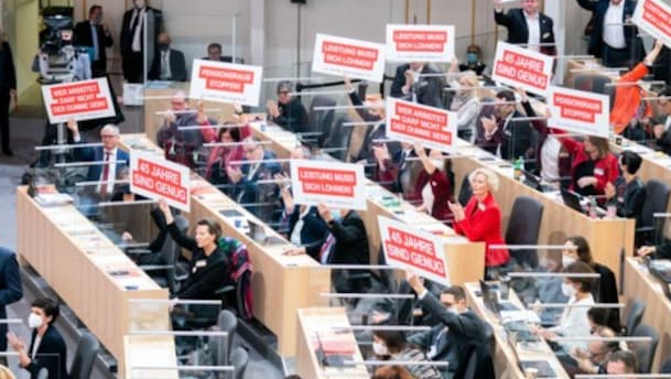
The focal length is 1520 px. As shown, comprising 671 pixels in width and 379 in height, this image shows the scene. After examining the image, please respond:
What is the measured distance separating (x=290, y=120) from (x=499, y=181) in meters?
3.17

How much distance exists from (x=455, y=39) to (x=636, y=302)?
9076 mm

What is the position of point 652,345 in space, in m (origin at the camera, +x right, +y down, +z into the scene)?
(1.78, 0.87, 8.48)

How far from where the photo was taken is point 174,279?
1155cm

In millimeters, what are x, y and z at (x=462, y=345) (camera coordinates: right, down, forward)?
(730, 898, 8748)

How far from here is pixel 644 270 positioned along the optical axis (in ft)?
33.1

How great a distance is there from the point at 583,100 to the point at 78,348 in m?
4.59

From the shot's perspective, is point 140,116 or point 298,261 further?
point 140,116

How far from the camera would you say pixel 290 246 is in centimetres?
1105

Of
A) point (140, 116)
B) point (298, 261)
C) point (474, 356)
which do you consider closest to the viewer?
point (474, 356)

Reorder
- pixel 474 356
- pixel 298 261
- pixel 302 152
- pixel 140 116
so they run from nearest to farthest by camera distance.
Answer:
1. pixel 474 356
2. pixel 298 261
3. pixel 302 152
4. pixel 140 116

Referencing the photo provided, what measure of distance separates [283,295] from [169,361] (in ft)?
6.13

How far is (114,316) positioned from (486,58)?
28.5 feet

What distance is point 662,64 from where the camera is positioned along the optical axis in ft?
44.9

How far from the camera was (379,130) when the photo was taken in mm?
13252

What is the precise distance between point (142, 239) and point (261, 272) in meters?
1.19

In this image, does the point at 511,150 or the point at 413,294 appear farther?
the point at 511,150

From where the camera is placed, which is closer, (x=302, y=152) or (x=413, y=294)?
(x=413, y=294)

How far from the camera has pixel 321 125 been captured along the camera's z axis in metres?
14.6

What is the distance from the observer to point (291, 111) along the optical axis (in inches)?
580

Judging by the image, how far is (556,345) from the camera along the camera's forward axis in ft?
28.7

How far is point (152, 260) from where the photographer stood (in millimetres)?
11589

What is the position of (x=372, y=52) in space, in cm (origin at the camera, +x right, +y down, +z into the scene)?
(33, -122, 1349)
